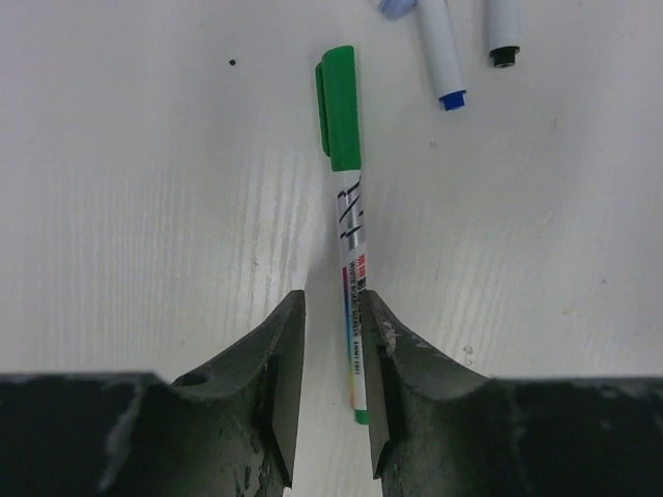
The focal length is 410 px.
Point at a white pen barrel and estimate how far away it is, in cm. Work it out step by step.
Location: (438, 41)
Endpoints: (426, 56), (456, 50)
Span in the image = sqrt((456 - 426)^2 + (56 - 50)^2) = 31 px
True span ≈ 1.0 cm
Distance = focal length * true span / span in the image = 410 * 1.0 / 31 = 13.2 cm
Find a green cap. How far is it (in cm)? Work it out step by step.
Location: (335, 72)
Endpoints: (334, 48), (341, 170)
Span in the image = sqrt((341 - 334)^2 + (170 - 48)^2) = 122 px
True span ≈ 4.1 cm
Distance = focal length * true span / span in the image = 410 * 4.1 / 122 = 13.8 cm
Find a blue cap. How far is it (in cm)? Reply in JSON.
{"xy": [454, 100], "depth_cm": 14.1}
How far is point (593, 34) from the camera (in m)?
0.140
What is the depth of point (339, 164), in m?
0.144
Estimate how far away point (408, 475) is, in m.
0.067
